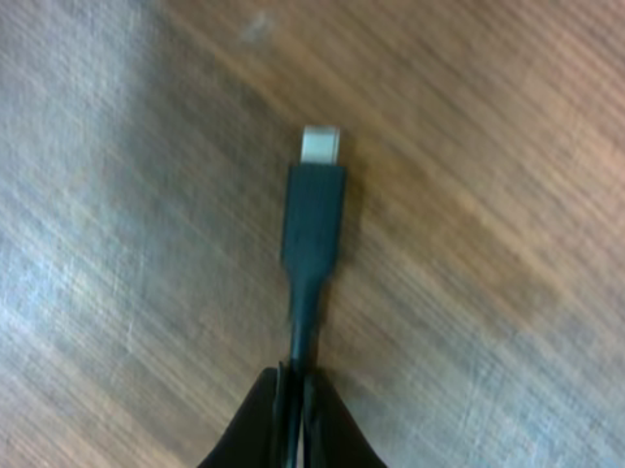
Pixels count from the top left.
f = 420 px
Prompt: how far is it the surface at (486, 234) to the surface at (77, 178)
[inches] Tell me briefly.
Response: Roughly 3.7 inches.

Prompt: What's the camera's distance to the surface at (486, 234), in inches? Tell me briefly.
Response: 3.7 inches.

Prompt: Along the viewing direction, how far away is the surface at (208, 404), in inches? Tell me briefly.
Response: Depth: 3.9 inches.

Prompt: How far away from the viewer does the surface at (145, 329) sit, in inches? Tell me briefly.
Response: 3.9 inches from the camera.

